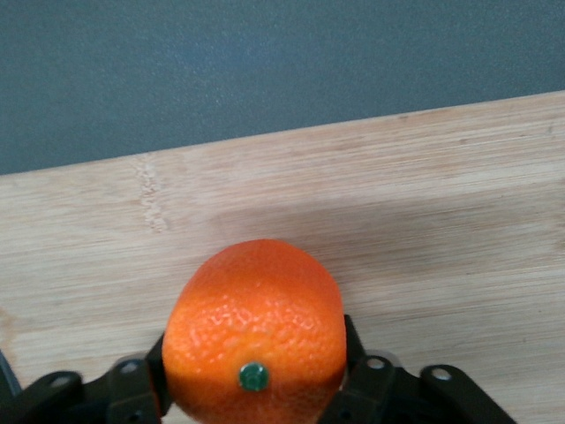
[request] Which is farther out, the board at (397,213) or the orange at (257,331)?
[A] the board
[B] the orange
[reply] [A] the board
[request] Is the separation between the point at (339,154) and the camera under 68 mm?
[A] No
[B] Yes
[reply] [A] No
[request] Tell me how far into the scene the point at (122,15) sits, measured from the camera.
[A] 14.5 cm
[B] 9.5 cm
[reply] [A] 14.5 cm
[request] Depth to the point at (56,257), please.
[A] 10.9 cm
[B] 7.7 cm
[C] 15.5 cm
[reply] [C] 15.5 cm
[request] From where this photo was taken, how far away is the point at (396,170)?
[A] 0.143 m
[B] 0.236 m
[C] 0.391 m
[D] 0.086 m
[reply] [A] 0.143 m
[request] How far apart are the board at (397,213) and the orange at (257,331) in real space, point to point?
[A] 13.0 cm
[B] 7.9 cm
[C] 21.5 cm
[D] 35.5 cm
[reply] [B] 7.9 cm
